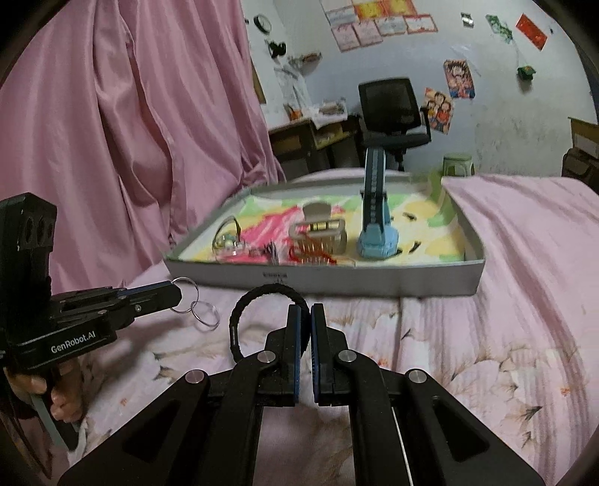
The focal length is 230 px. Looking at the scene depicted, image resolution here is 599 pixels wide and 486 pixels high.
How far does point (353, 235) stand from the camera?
0.267 meters

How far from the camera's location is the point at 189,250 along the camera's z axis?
297mm

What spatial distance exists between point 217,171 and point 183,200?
0.852 feet

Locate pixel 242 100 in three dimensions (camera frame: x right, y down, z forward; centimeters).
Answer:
(-25.5, -66.5, 82.4)

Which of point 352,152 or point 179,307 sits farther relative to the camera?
point 352,152

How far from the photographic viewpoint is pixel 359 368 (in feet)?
0.228

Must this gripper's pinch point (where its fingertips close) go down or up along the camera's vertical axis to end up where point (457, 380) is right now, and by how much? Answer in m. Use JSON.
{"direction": "down", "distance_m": 0.037}

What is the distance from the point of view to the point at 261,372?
70 millimetres

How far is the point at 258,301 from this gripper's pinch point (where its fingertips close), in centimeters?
8.3

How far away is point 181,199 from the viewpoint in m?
0.617

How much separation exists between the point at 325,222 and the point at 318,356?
0.182m

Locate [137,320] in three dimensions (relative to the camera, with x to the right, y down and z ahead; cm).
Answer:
(-17.5, 7.4, 19.4)

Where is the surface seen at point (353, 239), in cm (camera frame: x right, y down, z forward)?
(6.0, -1.5, 26.2)

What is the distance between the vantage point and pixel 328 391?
0.065 m

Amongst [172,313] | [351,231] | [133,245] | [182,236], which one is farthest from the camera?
[182,236]

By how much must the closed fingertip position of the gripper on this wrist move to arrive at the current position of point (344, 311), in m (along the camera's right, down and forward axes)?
(0.033, 0.010, 0.046)

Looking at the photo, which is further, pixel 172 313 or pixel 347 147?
pixel 347 147

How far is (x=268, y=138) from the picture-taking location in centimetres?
97.4

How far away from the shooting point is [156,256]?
1.550ft

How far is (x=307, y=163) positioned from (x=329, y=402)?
105.3 cm

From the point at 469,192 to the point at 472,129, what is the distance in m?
1.809

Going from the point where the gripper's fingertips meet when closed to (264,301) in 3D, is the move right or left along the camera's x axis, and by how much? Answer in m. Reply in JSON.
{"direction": "left", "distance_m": 0.034}

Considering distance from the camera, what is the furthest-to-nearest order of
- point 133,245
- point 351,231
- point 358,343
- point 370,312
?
point 133,245
point 351,231
point 370,312
point 358,343

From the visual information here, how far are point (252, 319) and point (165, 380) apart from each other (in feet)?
0.293

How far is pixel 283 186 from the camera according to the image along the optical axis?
0.418m

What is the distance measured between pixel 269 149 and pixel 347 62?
1.363 metres

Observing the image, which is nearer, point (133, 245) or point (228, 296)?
point (228, 296)
